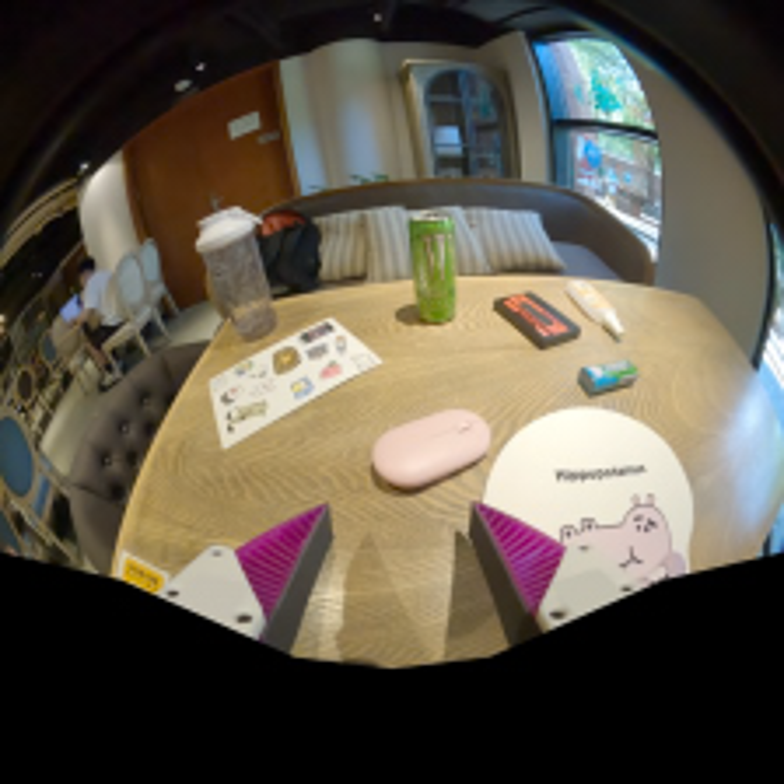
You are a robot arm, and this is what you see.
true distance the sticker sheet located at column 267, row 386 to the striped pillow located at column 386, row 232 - 0.95 metres
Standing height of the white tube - 0.02 metres
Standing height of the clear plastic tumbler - 0.20 metres
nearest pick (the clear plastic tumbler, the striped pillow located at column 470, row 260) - the clear plastic tumbler
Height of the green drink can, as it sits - 0.14 metres
